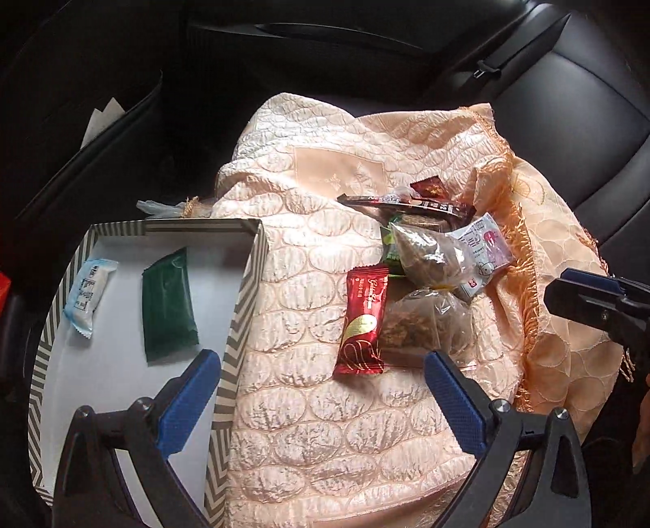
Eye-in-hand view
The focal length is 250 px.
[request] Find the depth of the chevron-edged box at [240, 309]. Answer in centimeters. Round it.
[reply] 15
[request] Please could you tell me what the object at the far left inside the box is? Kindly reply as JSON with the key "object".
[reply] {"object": "small white-and-blue packet"}
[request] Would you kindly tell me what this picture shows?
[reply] It shows gripper jaws in front of various wrapped packets, some in a shallow box and others on a quilted cloth laid over a black seat.
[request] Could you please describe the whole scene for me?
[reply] A peach quilted cloth is spread over a black seat, with a pile of assorted packets and clear bags lying on it. To the left is a shallow white box with a chevron-patterned edge, holding a green packet and a white-and-blue one. Dark gripper jaws with blue pads reach in from the bottom and right of the view.
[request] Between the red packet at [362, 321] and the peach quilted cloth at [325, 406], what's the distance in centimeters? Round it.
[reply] 6
